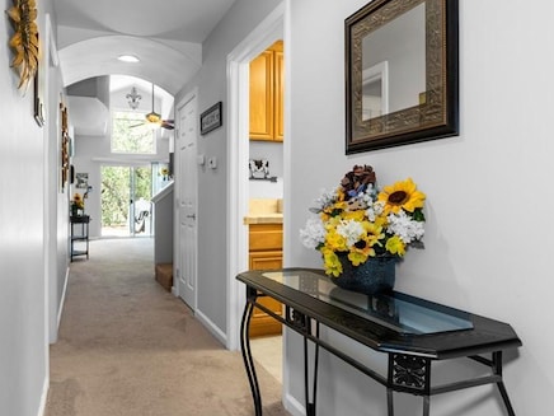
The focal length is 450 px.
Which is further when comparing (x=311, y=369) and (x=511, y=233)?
(x=311, y=369)

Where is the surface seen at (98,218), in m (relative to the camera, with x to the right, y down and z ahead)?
(-4.45, 0.25, 10.92)

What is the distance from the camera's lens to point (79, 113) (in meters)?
7.43

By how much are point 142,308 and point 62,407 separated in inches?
81.9

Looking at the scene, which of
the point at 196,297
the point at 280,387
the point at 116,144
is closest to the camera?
the point at 280,387

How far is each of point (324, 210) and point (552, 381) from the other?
828mm

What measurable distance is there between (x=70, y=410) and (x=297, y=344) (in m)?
1.22

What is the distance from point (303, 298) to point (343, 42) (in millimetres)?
1072

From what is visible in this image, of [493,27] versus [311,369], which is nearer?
[493,27]

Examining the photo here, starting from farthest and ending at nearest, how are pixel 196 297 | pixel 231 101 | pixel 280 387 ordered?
pixel 196 297 > pixel 231 101 > pixel 280 387

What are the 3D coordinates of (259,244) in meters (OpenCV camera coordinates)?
(-0.13, 0.27, 3.30)

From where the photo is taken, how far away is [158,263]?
595 cm

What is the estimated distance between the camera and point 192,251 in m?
4.17

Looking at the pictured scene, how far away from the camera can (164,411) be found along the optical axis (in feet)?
7.53

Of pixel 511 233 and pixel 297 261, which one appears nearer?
pixel 511 233

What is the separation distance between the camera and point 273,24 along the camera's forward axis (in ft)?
8.30

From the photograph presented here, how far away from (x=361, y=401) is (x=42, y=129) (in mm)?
1937

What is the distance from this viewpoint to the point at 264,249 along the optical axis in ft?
10.9

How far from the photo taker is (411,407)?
155 centimetres

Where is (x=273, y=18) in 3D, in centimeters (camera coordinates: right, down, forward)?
(-2, -106, 250)

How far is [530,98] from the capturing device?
3.75 feet

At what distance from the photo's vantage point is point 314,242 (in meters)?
1.61

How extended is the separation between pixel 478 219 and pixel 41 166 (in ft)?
6.44
